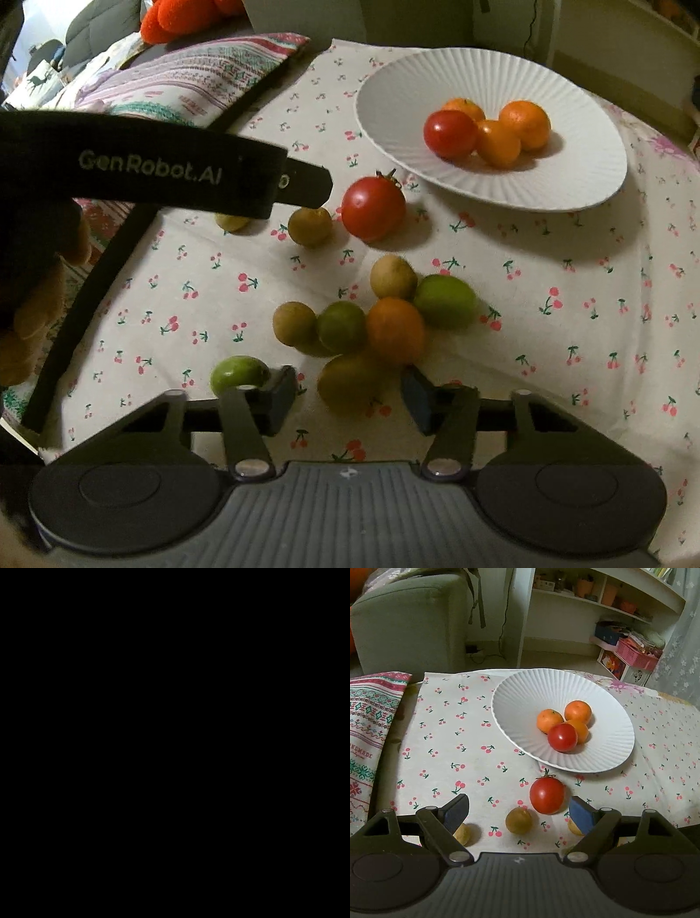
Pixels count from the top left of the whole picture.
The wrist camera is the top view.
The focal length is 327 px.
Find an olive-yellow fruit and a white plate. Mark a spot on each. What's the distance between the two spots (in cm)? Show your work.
Olive-yellow fruit: pixel (348, 385), depth: about 15.2 cm
White plate: pixel (582, 144), depth: about 18.2 cm
Difference across the image: about 24.2 cm
Depth difference = 18.2 - 15.2 = 3.0 cm
Straight-line distance = sqrt(difference across the image^2 + depth difference^2) = sqrt(24.2^2 + 3.0^2) = 24.4 cm
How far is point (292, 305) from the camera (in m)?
0.174
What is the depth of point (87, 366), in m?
0.206
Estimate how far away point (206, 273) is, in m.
0.221
